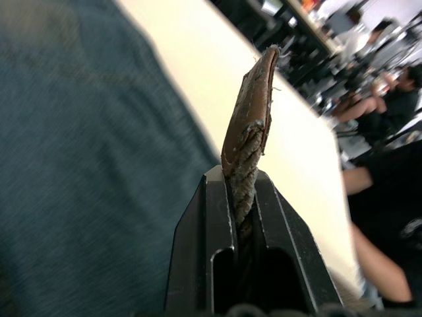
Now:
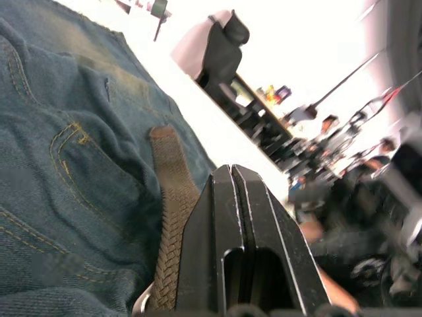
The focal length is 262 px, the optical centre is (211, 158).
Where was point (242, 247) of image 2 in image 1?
on the gripper
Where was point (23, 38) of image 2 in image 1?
out of view
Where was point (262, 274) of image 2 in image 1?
on the gripper
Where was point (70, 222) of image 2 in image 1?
out of view
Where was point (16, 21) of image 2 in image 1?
out of view
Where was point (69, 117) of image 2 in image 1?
out of view
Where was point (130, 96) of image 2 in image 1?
[19, 54]
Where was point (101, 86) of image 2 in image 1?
out of view
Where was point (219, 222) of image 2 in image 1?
on the gripper
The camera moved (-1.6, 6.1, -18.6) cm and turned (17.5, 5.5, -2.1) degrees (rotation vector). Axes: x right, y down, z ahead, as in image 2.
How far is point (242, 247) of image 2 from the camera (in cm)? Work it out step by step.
In image 1: it moves with the camera, so can't triangulate
Depth ≈ 6.0 cm
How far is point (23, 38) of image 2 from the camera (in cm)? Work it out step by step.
In image 1: out of view, so can't triangulate
Depth ≈ 23.0 cm
